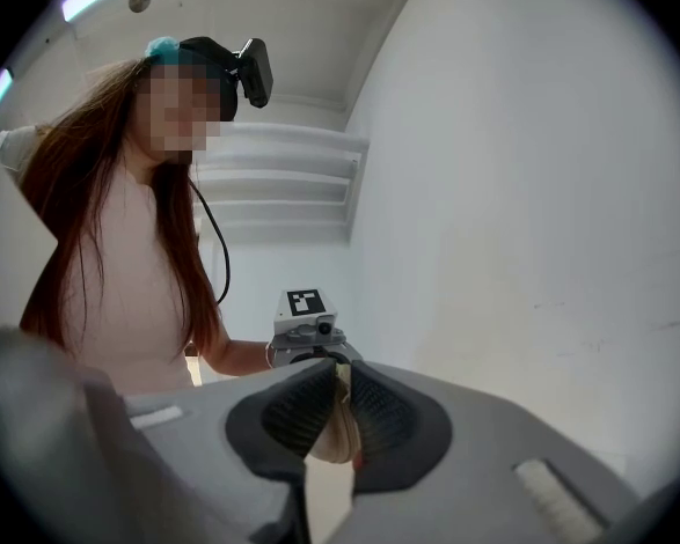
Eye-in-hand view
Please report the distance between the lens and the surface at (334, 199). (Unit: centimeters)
136.5 cm
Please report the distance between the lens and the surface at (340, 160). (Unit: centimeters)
105.2 cm
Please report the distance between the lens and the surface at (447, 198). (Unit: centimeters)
44.9 cm
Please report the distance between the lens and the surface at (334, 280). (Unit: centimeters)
122.5 cm
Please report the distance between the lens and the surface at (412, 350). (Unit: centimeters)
62.0 cm
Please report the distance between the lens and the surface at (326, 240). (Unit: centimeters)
128.3 cm
